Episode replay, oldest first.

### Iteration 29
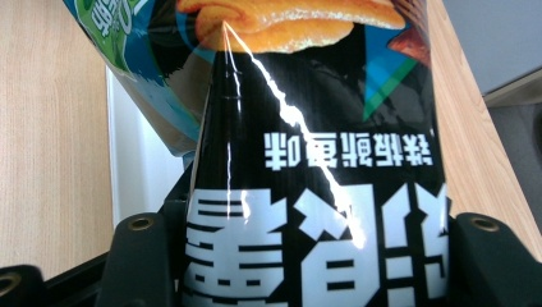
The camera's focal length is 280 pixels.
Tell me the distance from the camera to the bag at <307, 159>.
2.5 inches

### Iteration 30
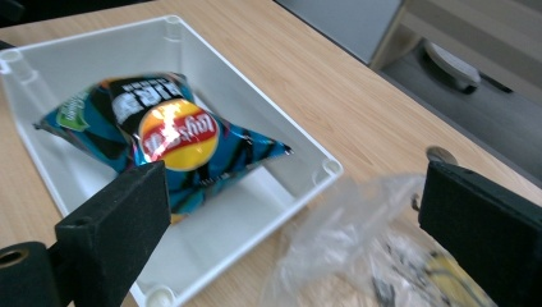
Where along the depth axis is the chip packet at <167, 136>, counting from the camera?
7.9 inches
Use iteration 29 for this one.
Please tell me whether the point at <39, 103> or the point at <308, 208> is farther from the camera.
the point at <39, 103>
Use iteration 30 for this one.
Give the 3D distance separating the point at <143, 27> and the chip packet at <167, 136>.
8.4 inches
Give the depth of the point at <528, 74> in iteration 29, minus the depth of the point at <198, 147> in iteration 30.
35.2 inches
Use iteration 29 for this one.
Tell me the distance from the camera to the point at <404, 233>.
2.5 inches
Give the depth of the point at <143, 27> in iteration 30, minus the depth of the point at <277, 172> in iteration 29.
10.8 inches
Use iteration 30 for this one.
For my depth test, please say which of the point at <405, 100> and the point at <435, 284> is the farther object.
the point at <405, 100>
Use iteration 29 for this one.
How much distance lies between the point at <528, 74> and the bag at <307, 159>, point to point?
58.9 inches
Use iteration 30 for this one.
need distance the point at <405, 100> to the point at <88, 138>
18.4 inches
